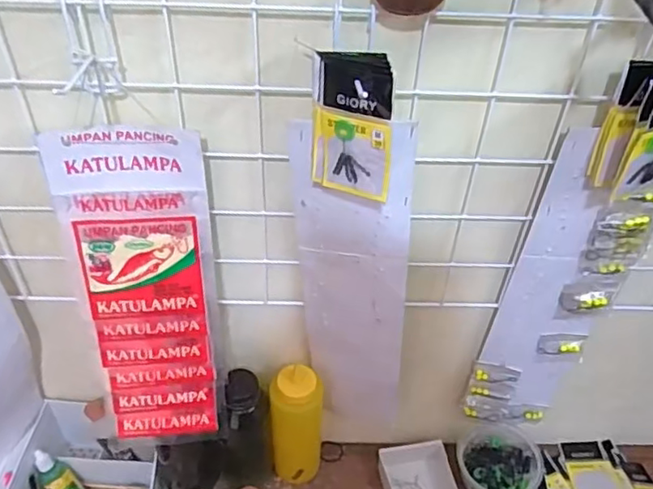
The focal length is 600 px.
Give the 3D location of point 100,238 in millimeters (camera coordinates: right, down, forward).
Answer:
(-187, -5, 497)

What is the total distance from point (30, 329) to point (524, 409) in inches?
22.16

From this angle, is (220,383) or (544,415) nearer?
(220,383)

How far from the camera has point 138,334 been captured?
55.1 cm

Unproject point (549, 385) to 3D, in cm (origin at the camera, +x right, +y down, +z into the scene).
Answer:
(25.0, 15.9, 67.1)

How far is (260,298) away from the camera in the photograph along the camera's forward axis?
594 millimetres

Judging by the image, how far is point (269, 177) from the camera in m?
0.500

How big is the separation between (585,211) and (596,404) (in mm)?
366

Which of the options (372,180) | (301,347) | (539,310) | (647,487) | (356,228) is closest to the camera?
(372,180)

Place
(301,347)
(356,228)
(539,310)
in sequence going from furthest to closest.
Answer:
1. (301,347)
2. (539,310)
3. (356,228)

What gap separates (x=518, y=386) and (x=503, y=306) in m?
0.130

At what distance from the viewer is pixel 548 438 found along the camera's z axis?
79.4cm

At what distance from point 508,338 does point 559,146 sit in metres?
0.229

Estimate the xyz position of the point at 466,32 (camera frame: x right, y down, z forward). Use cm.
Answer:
(9.8, -14.9, 42.0)

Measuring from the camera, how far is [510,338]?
62.2 centimetres

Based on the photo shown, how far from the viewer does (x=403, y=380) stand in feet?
2.243

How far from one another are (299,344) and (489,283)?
0.698ft

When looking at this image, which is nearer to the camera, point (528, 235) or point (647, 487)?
point (528, 235)

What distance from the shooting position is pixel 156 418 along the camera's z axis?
0.608 metres

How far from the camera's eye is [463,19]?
41.5cm

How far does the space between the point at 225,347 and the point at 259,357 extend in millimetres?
41

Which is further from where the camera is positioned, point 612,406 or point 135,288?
point 612,406

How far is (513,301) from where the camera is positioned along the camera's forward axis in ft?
1.914
